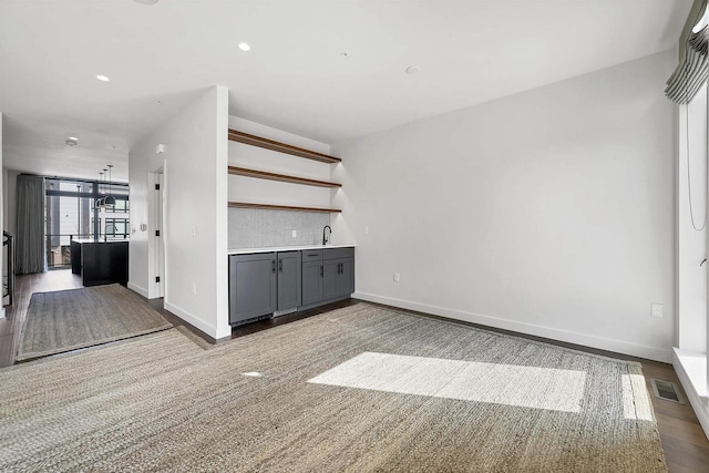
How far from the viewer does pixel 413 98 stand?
355cm

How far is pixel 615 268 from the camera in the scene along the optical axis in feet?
9.39

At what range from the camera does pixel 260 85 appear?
322 cm

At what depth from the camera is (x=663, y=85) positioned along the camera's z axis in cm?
265

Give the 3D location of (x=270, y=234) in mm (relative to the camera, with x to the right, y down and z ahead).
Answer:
(-1236, -33, 4641)

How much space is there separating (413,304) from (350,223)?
168 centimetres

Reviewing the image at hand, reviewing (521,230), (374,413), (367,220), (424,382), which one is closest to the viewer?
(374,413)

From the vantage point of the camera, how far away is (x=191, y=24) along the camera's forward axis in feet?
7.42

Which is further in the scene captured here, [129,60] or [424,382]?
[129,60]

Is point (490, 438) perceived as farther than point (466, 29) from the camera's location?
No

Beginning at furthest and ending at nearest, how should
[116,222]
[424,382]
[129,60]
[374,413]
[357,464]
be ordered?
[116,222] → [129,60] → [424,382] → [374,413] → [357,464]

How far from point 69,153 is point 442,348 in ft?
24.3

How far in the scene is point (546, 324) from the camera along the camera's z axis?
10.7 feet

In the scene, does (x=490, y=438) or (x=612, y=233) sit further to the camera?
(x=612, y=233)

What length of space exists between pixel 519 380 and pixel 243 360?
86.8 inches

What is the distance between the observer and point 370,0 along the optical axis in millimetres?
2027

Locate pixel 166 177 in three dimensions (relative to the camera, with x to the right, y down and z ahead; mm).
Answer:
(-2540, -794, 4250)

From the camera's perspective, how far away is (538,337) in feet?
10.8

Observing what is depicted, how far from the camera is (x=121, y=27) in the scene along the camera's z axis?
229 cm

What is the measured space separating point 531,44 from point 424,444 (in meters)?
2.96

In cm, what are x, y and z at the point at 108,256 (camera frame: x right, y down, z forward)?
(-500, 40, 637)

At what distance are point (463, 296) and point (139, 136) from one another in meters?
5.40

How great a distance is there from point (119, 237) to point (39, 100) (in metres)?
7.20
